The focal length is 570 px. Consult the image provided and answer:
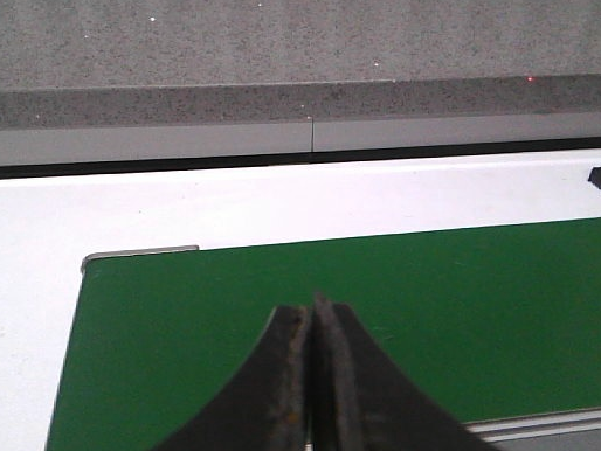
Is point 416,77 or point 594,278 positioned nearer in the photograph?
point 594,278

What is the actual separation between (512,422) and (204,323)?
187mm

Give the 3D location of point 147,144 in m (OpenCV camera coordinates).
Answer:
(-0.153, -0.082, 0.577)

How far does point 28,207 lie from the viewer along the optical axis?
0.544 meters

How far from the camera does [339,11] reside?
0.660m

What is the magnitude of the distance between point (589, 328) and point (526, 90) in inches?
11.24

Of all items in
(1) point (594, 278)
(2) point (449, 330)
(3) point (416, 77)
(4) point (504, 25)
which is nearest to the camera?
(2) point (449, 330)

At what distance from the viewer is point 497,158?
2.000ft

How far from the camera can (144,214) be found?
0.539 metres

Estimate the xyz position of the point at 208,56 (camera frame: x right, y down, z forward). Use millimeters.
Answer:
(-92, -169, 571)

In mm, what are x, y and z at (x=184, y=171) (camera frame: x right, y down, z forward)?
(-120, -56, 591)

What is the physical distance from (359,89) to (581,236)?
0.783 feet

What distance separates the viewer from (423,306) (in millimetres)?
372

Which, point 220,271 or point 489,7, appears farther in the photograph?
point 489,7

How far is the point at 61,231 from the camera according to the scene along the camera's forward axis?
0.520m

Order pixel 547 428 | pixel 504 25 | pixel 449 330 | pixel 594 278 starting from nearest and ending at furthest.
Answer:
pixel 547 428, pixel 449 330, pixel 594 278, pixel 504 25

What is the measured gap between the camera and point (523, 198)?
561 mm

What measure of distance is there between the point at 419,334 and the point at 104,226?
311mm

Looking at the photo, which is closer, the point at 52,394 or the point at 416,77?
the point at 52,394

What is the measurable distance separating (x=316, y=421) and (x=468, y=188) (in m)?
0.503

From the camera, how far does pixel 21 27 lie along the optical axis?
0.613 metres

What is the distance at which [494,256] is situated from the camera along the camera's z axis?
40.6cm

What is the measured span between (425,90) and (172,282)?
0.313m
